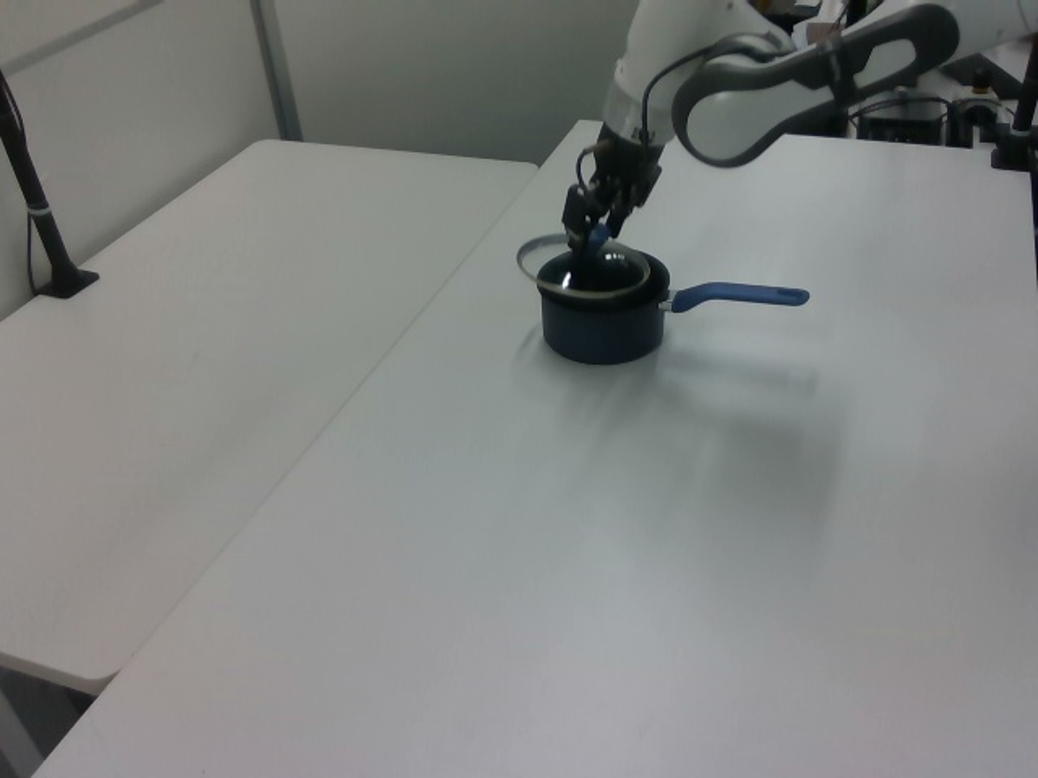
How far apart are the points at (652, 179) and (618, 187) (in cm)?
7.2
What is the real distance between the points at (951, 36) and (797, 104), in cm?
13.6
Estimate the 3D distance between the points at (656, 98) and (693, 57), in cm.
5.6
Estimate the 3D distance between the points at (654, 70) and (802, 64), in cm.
17.3
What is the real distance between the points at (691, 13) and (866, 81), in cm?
18.9
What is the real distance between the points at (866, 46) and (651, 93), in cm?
23.6
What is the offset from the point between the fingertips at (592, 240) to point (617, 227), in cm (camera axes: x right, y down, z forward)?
3.1, -1.7, 0.3
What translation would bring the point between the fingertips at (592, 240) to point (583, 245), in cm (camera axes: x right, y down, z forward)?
-1.4, 1.1, -3.5
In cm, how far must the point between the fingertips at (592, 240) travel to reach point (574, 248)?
4.4
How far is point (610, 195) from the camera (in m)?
1.151
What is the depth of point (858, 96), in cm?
89.1
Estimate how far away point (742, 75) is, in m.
0.917
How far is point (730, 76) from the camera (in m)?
0.916
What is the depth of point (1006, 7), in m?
0.838
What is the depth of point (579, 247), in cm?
120.4
